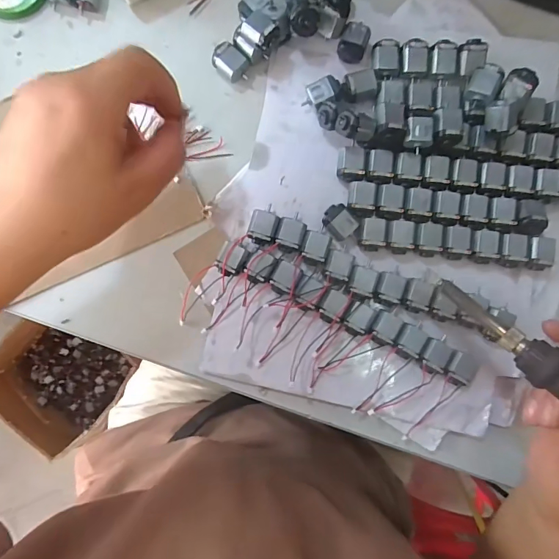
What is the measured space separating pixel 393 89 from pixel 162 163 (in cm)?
17.3

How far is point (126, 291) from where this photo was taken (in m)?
0.31

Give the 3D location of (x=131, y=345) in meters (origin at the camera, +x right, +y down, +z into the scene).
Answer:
(-0.112, 0.050, 0.317)

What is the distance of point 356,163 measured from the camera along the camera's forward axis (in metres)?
0.28

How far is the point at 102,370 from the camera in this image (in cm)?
94.2

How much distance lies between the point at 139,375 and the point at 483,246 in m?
0.39

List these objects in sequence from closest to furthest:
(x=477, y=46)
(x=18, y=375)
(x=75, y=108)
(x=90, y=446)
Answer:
1. (x=75, y=108)
2. (x=477, y=46)
3. (x=90, y=446)
4. (x=18, y=375)

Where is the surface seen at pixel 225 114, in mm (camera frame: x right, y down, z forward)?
(-39, -120, 303)

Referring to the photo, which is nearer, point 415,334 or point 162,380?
point 415,334

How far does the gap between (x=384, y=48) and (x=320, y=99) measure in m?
0.06

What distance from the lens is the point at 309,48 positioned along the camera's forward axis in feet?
0.98

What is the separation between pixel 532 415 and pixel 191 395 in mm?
316

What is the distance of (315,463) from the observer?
14.05 inches

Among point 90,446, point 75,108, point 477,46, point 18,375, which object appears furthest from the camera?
point 18,375

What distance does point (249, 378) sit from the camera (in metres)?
0.30

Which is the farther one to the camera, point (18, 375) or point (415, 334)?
point (18, 375)

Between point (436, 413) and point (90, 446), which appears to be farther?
point (90, 446)

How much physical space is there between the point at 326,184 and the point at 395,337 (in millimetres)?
118

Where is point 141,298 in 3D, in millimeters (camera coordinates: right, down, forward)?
(-104, 14, 314)

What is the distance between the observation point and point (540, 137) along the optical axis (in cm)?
28.7

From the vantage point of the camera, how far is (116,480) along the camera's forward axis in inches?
14.25

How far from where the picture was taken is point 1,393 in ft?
2.85

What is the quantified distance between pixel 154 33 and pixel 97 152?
17.6 cm
